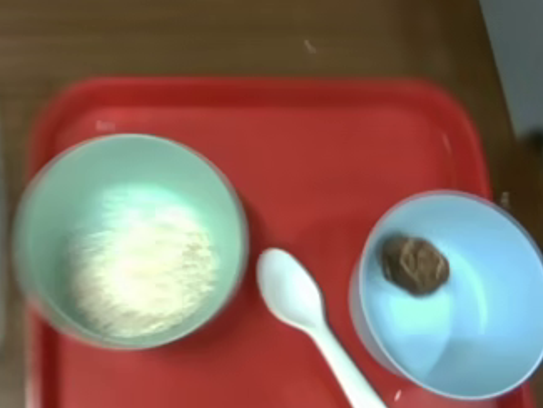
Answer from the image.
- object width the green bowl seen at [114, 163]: 0.125 m
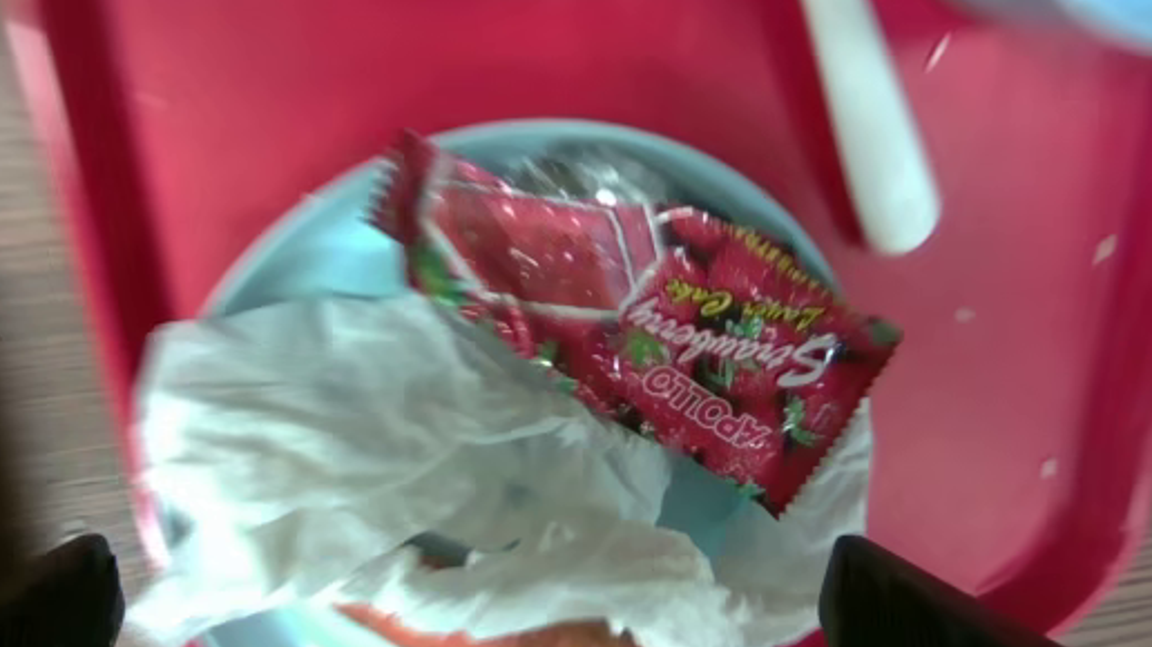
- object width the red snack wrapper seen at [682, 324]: 0.049 m
